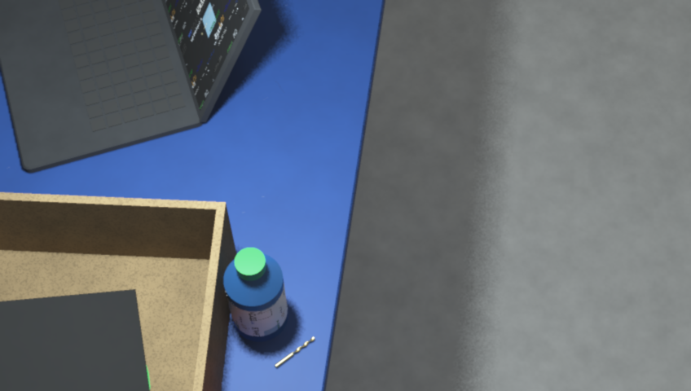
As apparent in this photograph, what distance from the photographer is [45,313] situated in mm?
1159

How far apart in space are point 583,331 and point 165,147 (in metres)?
1.089

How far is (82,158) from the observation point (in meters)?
1.337

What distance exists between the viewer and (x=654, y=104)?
2.409 meters

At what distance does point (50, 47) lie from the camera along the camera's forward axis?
1406 millimetres

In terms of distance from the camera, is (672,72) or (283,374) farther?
(672,72)

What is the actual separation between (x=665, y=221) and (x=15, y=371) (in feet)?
4.923

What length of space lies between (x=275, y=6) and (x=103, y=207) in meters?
0.399

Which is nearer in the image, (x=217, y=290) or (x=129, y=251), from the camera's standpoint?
(x=217, y=290)

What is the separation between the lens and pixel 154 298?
1.248 m

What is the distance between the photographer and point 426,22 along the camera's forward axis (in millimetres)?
2523

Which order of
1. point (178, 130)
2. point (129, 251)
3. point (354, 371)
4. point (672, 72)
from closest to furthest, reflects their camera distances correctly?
point (129, 251)
point (178, 130)
point (354, 371)
point (672, 72)

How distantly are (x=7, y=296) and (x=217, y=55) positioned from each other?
350 millimetres

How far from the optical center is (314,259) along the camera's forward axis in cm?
127.2

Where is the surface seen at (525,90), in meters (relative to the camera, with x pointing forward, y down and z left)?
(2.431, -0.220, -0.378)

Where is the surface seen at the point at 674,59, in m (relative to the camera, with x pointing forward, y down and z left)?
(2.466, -0.292, -0.702)

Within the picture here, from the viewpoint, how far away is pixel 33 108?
1362 mm
